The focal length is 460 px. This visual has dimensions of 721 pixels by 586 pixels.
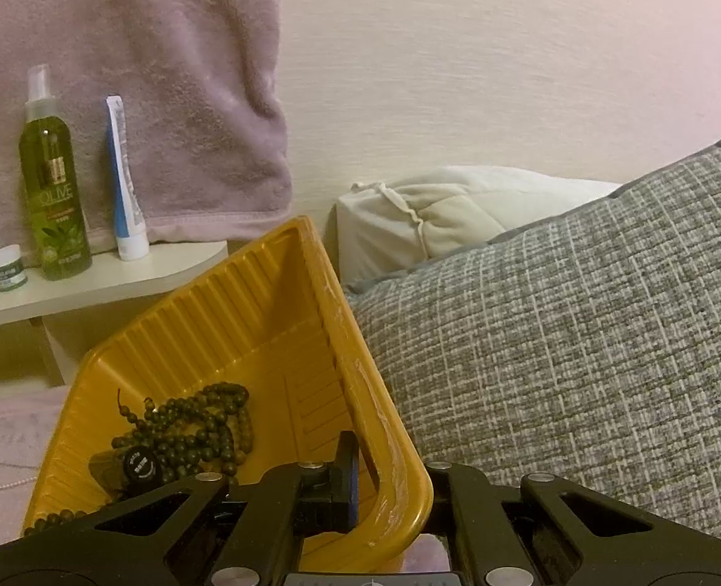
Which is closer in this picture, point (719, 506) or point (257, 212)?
point (719, 506)

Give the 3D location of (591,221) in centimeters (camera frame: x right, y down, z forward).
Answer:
(14.6, -4.8, 27.0)

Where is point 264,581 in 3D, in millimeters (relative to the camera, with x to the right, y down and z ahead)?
(-13, 37, 51)

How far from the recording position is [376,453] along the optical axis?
111mm

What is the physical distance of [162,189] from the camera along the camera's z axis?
37.4 centimetres

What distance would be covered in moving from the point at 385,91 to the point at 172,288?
279 millimetres

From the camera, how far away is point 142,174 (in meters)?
0.363

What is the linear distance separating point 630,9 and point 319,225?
501mm

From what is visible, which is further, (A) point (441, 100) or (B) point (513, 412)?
(A) point (441, 100)

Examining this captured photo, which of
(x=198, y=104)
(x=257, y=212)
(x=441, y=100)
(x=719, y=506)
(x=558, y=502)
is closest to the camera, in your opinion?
(x=558, y=502)

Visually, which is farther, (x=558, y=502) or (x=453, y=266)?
(x=453, y=266)

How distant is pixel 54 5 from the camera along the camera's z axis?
0.901 ft

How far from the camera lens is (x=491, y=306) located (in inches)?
10.76

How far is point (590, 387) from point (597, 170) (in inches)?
17.38

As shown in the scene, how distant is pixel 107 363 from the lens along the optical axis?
0.317m

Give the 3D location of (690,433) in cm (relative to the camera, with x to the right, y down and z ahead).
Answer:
(15.7, 6.3, 17.5)

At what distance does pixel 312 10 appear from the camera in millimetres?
386

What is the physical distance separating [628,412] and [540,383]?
5.1cm

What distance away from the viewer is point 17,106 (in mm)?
299

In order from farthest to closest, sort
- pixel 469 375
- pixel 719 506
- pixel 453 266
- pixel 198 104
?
pixel 198 104, pixel 453 266, pixel 469 375, pixel 719 506

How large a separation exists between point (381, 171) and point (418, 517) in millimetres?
422

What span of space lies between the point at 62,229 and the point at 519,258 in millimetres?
341

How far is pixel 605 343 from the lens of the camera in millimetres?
218
